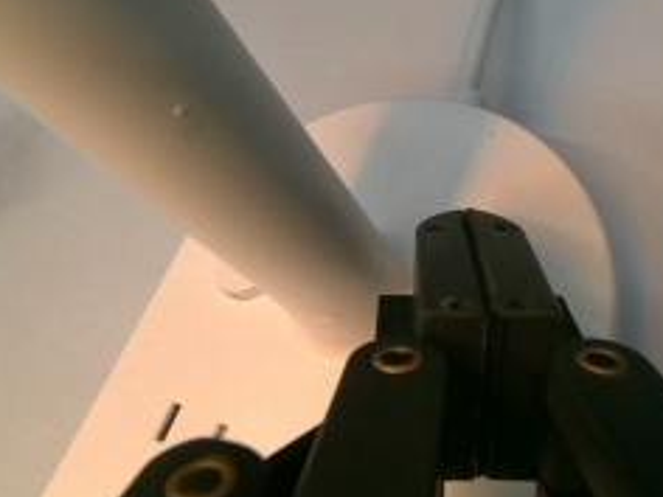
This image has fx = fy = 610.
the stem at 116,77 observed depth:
5.8 centimeters
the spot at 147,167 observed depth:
6.8 centimeters
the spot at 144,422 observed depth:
13.2 centimeters
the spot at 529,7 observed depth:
17.2 centimeters
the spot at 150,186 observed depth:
7.1 centimeters
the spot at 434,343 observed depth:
7.5 centimeters
